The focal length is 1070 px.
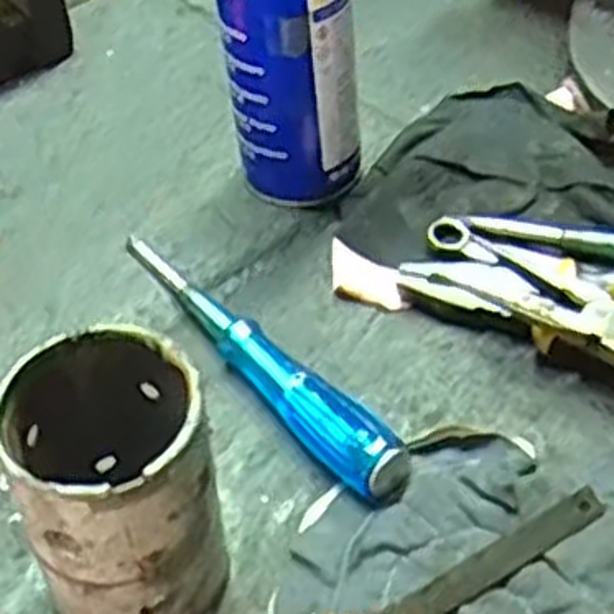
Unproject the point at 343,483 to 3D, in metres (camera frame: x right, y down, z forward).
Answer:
(0.014, 0.070, 0.436)

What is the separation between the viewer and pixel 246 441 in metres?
0.464

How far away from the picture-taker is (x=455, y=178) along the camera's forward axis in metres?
0.548

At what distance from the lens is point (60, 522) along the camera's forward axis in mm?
335

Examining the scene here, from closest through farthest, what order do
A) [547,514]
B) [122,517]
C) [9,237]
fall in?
[122,517]
[547,514]
[9,237]

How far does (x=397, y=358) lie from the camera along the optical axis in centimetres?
48.6

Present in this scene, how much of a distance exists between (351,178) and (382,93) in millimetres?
100

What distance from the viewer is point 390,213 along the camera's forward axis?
54.4cm

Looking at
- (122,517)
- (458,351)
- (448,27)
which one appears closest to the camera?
(122,517)

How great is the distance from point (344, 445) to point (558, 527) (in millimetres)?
88

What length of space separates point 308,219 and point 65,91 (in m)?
0.203

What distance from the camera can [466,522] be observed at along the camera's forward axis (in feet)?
1.372

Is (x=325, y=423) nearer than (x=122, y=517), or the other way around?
(x=122, y=517)

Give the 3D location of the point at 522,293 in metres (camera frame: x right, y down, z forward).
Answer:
(0.092, -0.006, 0.457)

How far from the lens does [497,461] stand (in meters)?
0.426

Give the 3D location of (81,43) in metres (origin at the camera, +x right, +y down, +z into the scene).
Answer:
(-0.150, -0.175, 0.698)

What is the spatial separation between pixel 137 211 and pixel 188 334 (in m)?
0.094

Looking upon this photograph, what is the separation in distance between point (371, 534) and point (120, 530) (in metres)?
0.119

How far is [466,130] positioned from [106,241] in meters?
0.199

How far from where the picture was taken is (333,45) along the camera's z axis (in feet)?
1.630

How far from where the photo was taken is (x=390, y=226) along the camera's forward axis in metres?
0.540

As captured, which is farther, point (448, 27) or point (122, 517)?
point (448, 27)

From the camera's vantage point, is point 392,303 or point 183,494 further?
point 392,303
